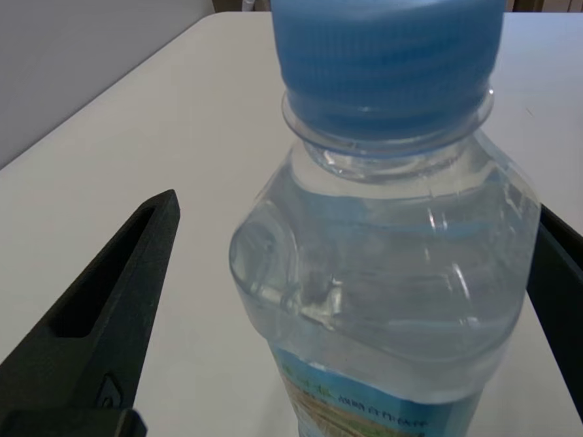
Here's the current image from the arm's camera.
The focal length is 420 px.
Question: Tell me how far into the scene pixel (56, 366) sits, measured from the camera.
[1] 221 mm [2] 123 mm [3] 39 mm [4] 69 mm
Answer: 4

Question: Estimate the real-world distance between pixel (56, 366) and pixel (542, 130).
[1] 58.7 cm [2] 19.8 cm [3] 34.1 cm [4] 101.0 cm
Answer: 3

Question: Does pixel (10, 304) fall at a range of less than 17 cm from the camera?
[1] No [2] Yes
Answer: 1

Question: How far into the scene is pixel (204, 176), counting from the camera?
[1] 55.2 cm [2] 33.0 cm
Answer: 2

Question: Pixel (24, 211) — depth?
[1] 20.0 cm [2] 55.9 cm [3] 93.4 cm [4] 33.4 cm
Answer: 4

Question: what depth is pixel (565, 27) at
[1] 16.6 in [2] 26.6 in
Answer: 1

